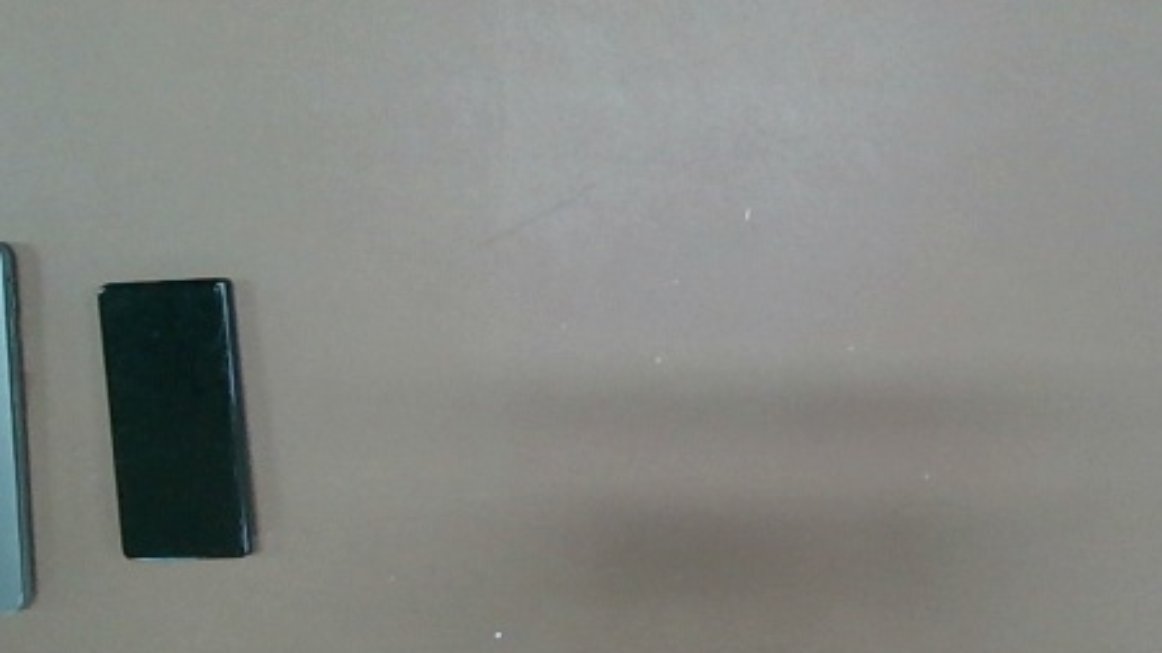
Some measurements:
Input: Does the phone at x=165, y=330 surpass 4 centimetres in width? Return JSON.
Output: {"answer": true}
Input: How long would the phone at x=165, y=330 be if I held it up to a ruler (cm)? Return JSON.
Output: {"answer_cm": 15.4}
